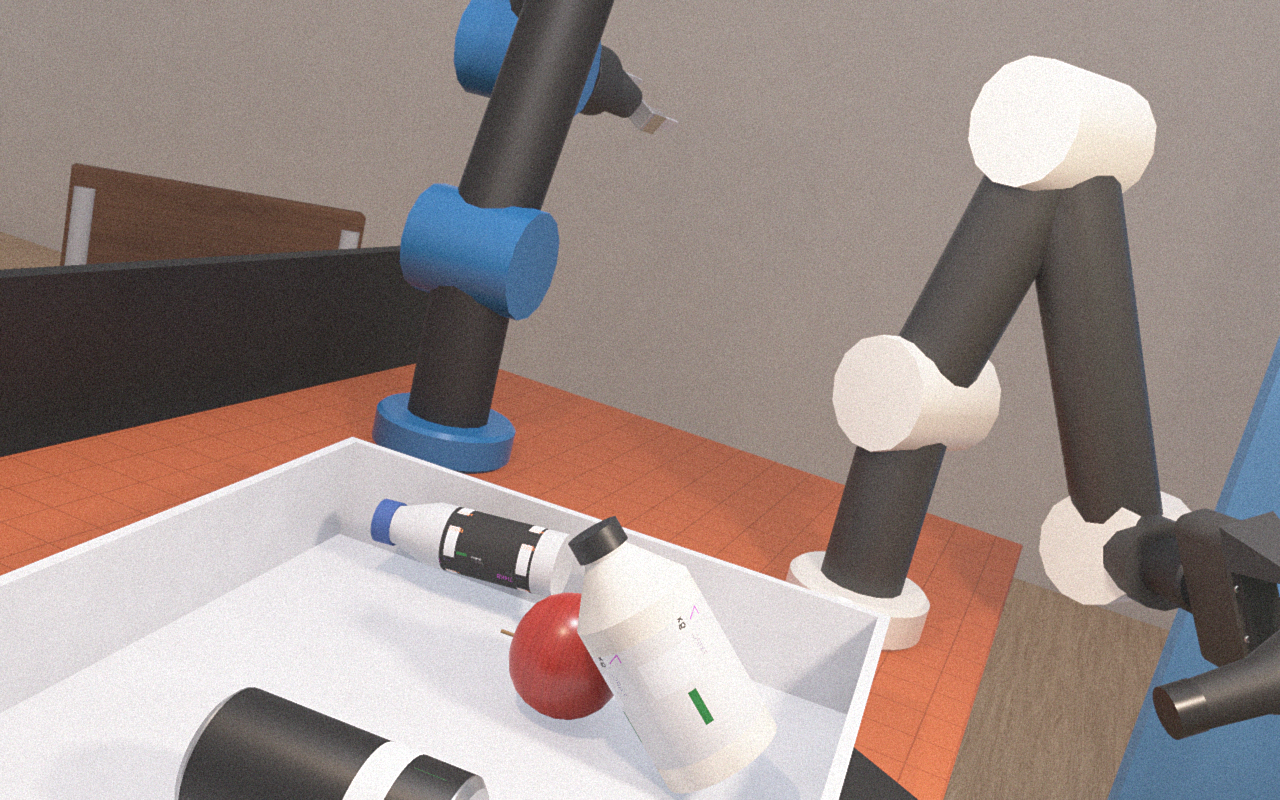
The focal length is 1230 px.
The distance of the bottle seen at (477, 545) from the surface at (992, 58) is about 309.9cm.
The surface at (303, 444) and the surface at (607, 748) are 49.1cm apart.
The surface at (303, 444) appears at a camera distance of 107.7cm.
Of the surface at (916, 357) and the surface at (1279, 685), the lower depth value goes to the surface at (1279, 685).
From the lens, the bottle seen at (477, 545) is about 80.4cm away.
